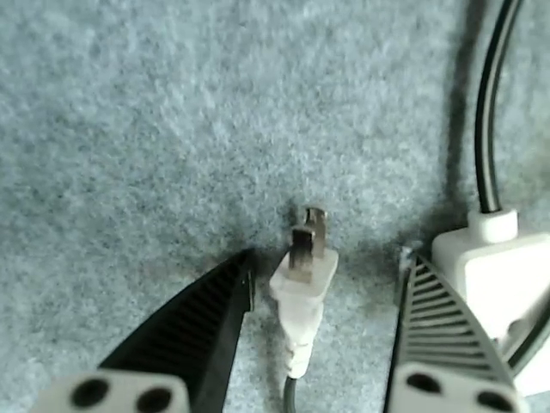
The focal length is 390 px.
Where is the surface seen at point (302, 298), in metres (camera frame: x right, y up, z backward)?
(0.007, -0.024, -0.102)

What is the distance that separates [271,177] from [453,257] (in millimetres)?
54

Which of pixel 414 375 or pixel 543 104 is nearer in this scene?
pixel 414 375

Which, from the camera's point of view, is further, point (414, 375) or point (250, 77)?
point (250, 77)

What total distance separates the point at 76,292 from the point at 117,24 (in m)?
0.08

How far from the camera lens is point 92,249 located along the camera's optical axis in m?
0.12

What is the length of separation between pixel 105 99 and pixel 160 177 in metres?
0.02

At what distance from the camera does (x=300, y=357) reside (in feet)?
0.38

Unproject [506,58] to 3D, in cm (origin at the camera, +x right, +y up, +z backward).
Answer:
(5.9, 3.8, -10.0)

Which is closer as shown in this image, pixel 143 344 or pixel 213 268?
pixel 143 344

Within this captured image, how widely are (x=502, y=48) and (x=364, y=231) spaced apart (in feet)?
0.19

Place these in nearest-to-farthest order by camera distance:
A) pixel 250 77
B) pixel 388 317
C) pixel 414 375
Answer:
pixel 414 375, pixel 250 77, pixel 388 317

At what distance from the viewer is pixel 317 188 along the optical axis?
110 millimetres

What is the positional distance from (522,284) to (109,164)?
114mm

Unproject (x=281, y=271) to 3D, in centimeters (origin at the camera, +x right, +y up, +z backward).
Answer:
(0.2, -1.8, -10.7)

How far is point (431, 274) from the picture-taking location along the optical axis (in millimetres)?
106

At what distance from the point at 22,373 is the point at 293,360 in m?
0.09

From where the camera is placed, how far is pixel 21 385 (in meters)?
0.13

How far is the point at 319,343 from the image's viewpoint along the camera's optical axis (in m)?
0.13

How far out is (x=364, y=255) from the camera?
119 millimetres

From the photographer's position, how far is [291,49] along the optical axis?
0.10 meters

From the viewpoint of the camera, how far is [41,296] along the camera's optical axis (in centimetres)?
12.1

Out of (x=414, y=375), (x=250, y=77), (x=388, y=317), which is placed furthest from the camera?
(x=388, y=317)
